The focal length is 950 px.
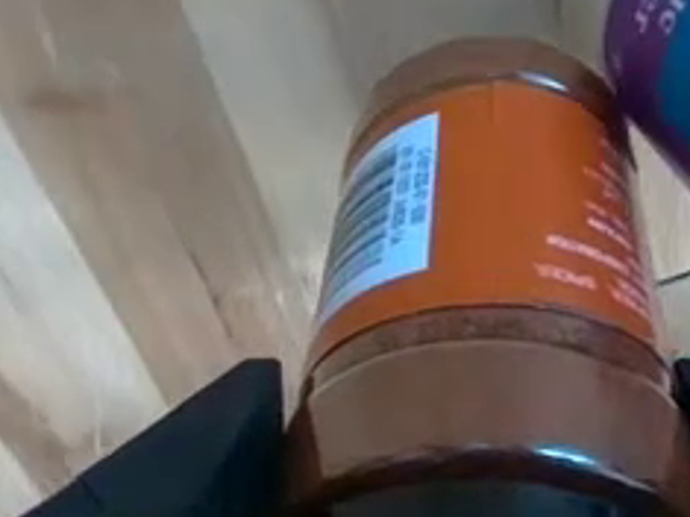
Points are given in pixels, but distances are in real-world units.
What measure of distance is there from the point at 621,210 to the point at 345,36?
0.336 ft

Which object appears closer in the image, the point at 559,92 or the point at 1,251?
the point at 559,92

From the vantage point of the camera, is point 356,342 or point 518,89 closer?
point 356,342

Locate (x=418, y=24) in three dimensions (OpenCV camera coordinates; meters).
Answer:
(0.016, -0.050, 0.204)

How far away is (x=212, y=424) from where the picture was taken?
87mm

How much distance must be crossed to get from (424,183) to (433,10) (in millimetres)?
101

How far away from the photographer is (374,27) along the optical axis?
0.20 meters

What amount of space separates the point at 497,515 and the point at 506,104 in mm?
65

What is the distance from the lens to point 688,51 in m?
0.14

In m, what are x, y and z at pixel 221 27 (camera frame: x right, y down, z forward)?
(-0.025, -0.048, 0.197)

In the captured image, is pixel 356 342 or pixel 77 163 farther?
pixel 77 163

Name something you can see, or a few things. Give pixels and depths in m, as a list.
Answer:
- orange spice jar (480,277): 0.096 m

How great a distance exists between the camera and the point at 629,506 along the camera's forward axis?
3.02 inches

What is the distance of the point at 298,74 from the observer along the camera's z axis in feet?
0.68

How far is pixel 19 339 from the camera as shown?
9.27 inches

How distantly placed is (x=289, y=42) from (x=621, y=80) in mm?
73

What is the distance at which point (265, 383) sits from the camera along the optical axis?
9.9cm

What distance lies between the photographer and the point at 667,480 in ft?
0.27
